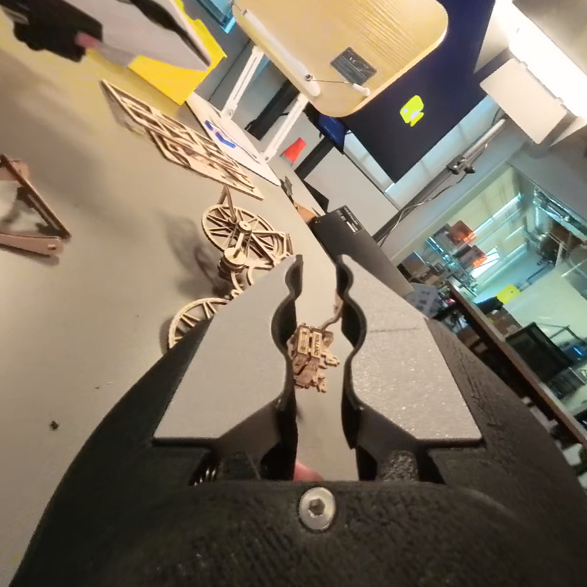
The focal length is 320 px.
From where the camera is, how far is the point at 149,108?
396 millimetres

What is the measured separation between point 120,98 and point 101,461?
1.307ft

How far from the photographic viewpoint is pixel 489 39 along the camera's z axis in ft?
1.699

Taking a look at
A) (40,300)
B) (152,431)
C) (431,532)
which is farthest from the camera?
(40,300)

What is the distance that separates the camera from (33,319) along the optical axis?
145 millimetres

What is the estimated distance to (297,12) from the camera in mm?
528

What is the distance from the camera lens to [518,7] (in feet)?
1.283

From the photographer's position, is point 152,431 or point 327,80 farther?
point 327,80

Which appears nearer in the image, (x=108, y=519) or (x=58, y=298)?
(x=108, y=519)

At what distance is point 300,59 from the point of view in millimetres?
511

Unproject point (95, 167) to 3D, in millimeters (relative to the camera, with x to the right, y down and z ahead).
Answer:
(-143, -94, 249)

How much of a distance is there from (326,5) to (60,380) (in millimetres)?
653

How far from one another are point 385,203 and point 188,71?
475.6 cm

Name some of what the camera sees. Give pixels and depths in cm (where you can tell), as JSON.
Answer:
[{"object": "bright lamp", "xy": [583, 29], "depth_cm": 37.2}, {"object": "wooden panel", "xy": [339, 16], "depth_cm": 50.2}, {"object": "yellow sheet", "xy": [174, 74]}]

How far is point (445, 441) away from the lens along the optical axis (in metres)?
0.062

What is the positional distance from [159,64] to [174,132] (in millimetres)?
151

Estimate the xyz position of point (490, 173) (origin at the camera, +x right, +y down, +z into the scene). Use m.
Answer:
(3.070, -1.858, 4.612)

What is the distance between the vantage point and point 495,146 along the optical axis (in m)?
4.510
